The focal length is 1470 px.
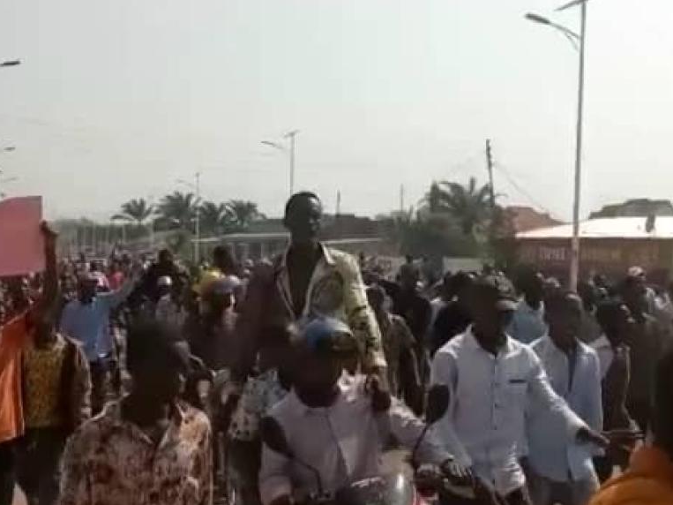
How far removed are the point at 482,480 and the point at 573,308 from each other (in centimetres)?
203

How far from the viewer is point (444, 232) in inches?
2756

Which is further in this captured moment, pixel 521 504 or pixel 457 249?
pixel 457 249

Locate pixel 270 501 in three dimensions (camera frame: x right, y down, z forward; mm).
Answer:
(-204, 766, 4548)

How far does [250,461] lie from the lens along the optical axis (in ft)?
20.1

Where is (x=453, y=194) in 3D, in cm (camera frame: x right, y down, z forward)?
(613, -302, 7706)

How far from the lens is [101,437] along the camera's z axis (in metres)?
4.34

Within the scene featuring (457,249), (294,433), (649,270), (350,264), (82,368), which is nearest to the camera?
(294,433)

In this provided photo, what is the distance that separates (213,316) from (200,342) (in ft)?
0.59

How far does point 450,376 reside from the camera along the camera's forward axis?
6423 mm

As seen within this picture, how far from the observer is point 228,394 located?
7126 mm

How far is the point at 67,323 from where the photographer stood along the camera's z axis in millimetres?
12226

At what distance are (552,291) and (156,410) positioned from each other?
436 centimetres

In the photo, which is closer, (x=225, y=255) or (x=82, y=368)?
(x=82, y=368)

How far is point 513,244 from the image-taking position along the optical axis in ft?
172

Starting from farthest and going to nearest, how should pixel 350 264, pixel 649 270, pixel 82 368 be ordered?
pixel 649 270
pixel 82 368
pixel 350 264

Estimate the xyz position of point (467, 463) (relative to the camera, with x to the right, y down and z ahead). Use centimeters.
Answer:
(55, 88, 616)

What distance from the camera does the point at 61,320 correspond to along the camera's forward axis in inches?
481

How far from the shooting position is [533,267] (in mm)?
12174

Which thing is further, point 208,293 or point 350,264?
point 208,293

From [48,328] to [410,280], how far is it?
8.16m

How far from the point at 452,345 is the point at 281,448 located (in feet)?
6.43

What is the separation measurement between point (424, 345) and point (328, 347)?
9.97 m
